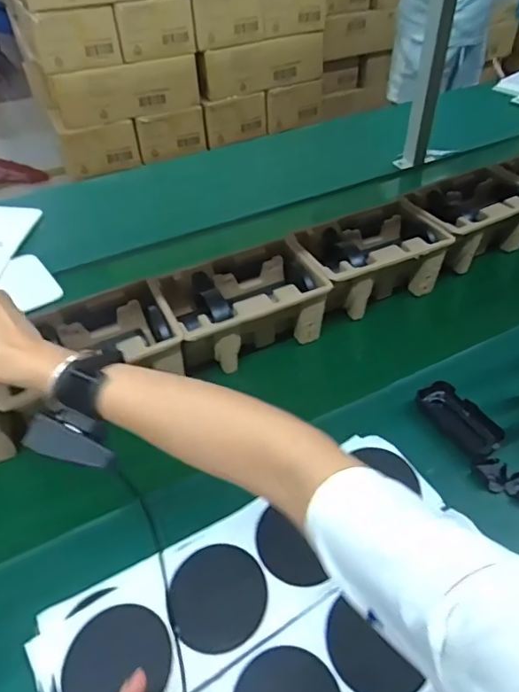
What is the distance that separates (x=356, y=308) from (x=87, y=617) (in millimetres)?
539

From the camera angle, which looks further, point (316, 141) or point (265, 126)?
point (265, 126)

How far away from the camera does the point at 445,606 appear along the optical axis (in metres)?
0.247

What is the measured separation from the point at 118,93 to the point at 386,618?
5.979 ft

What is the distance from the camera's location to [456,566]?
0.838 feet

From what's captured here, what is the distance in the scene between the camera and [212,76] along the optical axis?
71.38 inches

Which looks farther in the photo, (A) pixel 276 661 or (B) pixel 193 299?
(B) pixel 193 299

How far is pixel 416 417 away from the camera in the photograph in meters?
0.625

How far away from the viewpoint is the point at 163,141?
6.074 feet

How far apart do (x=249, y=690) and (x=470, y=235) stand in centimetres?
69.7

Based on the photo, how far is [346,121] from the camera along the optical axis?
1.196 meters

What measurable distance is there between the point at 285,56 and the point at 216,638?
1958mm

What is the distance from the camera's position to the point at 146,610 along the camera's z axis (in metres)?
0.479

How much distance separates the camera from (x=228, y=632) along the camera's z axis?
1.528 feet

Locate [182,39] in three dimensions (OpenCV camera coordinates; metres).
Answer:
(-0.264, -1.055, 1.694)

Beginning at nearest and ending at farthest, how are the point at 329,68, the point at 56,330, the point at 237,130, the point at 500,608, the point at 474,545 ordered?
the point at 500,608
the point at 474,545
the point at 56,330
the point at 237,130
the point at 329,68

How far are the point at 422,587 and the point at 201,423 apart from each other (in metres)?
0.167

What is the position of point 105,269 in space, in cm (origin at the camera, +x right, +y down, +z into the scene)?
(-40.2, -20.1, 131.0)

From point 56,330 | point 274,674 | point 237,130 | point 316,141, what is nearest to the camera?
point 274,674

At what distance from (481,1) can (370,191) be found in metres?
1.029

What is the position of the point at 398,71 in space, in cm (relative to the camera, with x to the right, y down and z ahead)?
(51.6, -102.3, 183.0)

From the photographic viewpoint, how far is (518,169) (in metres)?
0.892

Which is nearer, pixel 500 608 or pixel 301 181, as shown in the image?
pixel 500 608
